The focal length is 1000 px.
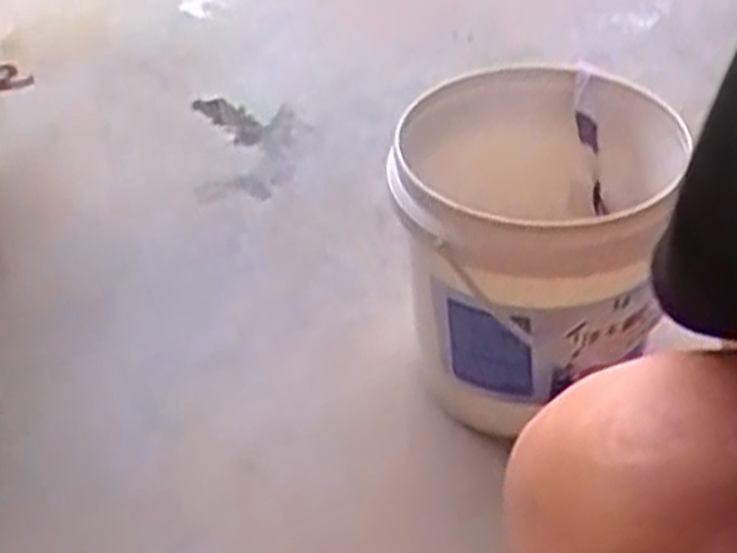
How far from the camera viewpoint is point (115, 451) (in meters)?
0.912

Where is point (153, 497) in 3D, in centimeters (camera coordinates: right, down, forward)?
(-19.1, 19.6, 90.1)

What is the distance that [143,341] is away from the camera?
985 millimetres

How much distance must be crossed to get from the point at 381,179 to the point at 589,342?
547 millimetres

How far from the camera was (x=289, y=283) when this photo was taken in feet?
3.575

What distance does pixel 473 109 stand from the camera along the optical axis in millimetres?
956

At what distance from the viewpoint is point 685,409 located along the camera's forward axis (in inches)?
14.20

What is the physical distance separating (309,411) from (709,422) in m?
0.665

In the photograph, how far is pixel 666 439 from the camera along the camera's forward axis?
353 mm

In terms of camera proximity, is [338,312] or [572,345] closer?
[572,345]

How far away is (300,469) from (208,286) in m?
0.225

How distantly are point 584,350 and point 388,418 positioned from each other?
0.746ft

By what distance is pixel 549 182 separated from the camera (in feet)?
3.261

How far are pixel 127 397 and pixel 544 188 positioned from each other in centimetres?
44.8

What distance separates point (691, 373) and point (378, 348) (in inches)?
26.96

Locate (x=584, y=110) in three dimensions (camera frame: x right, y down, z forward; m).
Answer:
(0.209, -0.160, 0.960)

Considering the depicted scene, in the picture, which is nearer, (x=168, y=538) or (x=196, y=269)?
(x=168, y=538)

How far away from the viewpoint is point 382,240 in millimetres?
1073

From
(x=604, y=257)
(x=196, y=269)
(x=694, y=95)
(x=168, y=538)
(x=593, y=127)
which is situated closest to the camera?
(x=604, y=257)

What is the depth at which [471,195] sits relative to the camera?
0.939 meters

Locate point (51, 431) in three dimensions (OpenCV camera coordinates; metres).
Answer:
(-0.282, 0.138, 0.905)

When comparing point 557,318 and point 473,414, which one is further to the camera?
point 473,414

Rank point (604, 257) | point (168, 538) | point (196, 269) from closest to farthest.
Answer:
point (604, 257)
point (168, 538)
point (196, 269)
